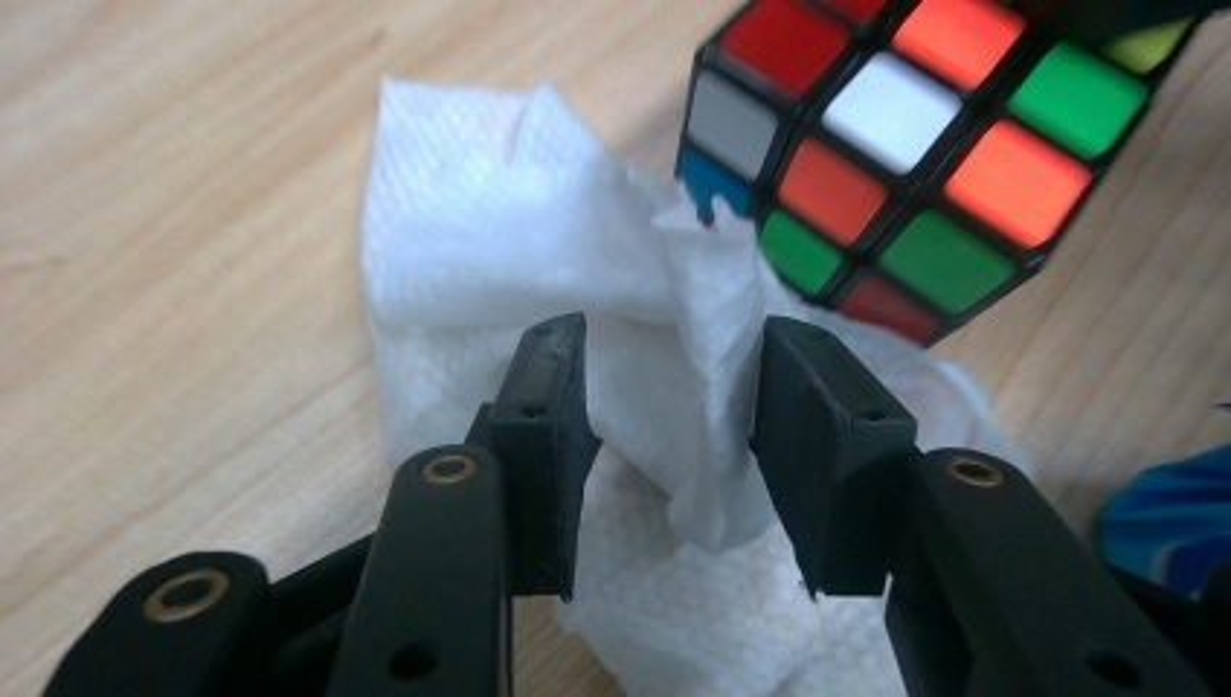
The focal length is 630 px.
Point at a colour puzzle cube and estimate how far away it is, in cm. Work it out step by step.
Position in the image: (907, 129)
Edge pixels: (681, 148), (1095, 184)
Size in the image = √((1095 - 681)² + (184 - 148)²) = 416 px
Real size ≈ 5.9 cm
Distance from the camera = focal length · real size / size in the image = 630 · 5.9 / 416 = 8.9 cm
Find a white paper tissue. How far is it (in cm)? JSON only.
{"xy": [524, 233], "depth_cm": 12.2}
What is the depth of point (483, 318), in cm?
11.7
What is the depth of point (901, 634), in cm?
6.6
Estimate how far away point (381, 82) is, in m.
0.157
